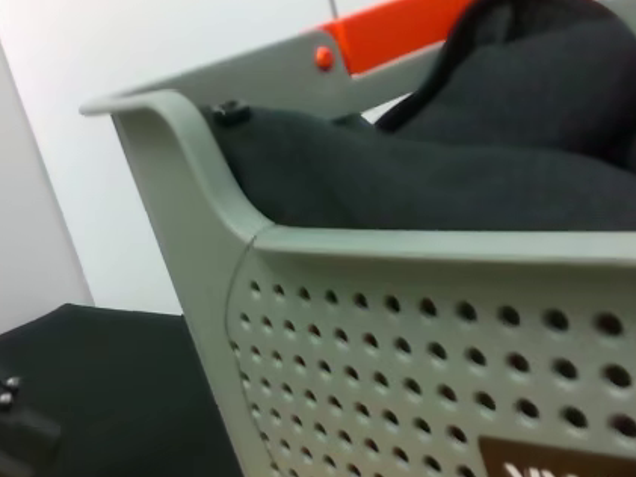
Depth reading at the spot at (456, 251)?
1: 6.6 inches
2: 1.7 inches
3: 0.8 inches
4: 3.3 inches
1
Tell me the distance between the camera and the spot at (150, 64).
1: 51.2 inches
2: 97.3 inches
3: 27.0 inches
3
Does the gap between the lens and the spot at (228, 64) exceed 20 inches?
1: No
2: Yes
1
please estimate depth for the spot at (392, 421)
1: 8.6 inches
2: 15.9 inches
1
